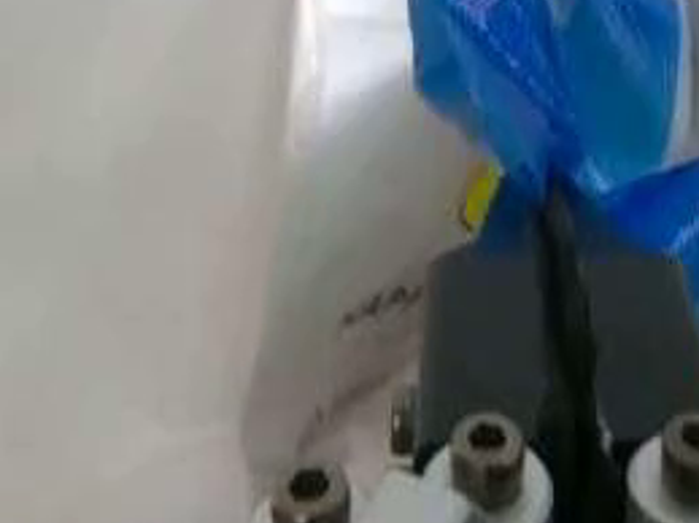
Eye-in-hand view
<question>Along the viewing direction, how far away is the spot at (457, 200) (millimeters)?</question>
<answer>418mm</answer>
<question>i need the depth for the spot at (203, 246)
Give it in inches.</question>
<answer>19.3in</answer>
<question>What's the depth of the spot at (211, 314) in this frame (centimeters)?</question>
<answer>51.8cm</answer>
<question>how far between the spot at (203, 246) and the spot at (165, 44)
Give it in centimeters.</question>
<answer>10.1cm</answer>
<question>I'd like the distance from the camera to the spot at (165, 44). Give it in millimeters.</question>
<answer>416mm</answer>
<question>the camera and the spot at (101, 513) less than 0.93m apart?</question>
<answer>yes</answer>
